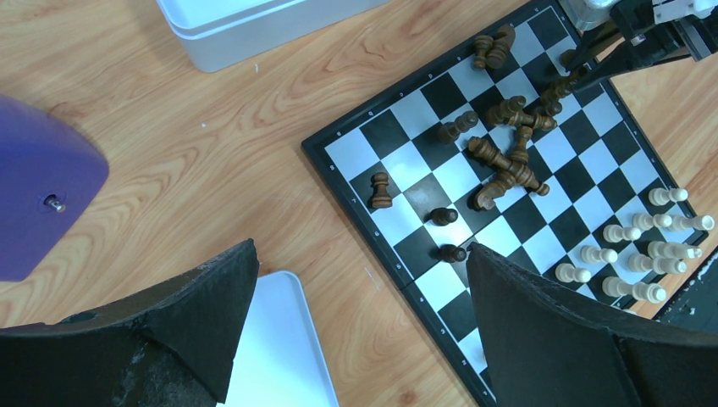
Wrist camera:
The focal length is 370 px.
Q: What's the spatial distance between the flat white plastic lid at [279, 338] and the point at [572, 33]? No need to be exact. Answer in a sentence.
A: The distance from the flat white plastic lid at [279, 338] to the point at [572, 33] is 38cm.
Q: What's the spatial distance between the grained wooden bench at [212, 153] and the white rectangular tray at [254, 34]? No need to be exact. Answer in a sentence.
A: The distance from the grained wooden bench at [212, 153] to the white rectangular tray at [254, 34] is 10cm.
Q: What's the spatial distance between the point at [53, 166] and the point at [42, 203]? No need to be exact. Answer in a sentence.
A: The distance from the point at [53, 166] to the point at [42, 203] is 3cm.
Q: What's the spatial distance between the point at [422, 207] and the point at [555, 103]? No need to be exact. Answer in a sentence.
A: The distance from the point at [422, 207] to the point at [555, 103] is 14cm.
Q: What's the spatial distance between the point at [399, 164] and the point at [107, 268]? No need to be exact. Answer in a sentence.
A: The distance from the point at [399, 164] to the point at [107, 268] is 24cm.
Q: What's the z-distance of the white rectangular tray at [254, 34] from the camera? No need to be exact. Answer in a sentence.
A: The distance from the camera to the white rectangular tray at [254, 34] is 27cm.
